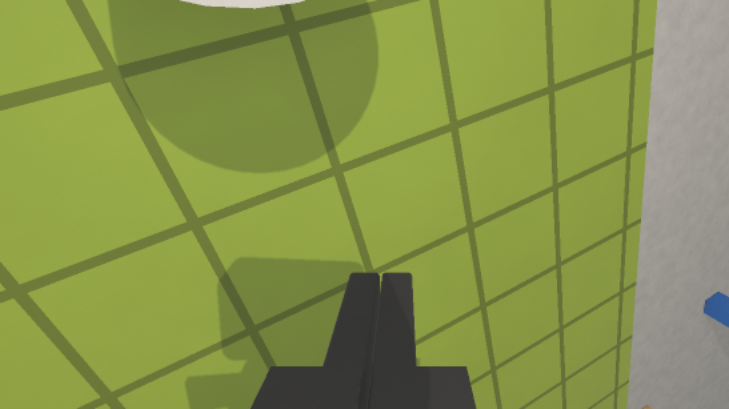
How far away is pixel <591, 71> from the hand's fingertips in meters? Just the number. -> 0.160
How far away is pixel <629, 43> from the hand's fingertips in meters? Just the number. -> 0.187
How far away is pixel <195, 91> from the hand's fingertips in meters? Just the number. -> 0.095
